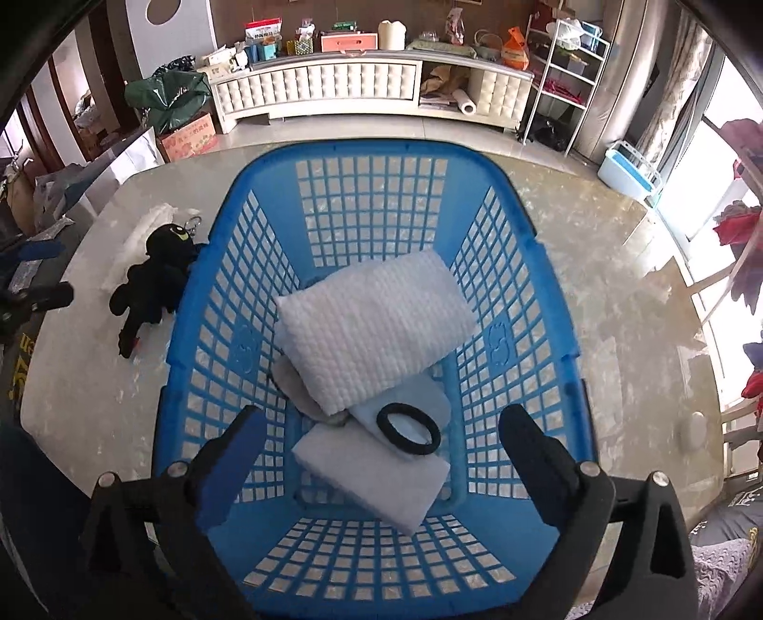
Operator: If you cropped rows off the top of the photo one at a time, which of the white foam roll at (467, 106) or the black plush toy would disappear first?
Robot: the white foam roll
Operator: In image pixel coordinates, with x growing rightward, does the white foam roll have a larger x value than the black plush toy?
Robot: yes
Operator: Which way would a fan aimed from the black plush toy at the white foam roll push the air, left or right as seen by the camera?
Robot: right
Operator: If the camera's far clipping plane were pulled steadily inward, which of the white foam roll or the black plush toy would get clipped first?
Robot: the white foam roll
